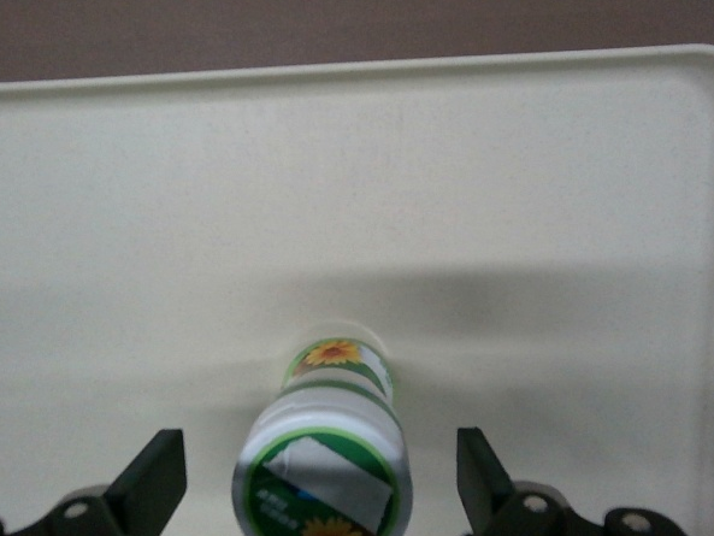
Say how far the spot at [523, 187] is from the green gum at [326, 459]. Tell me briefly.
About 14.1 cm.

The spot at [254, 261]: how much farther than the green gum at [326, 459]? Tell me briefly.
Depth difference is 8.0 cm.

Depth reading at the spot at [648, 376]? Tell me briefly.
Somewhere near 21.3 cm.

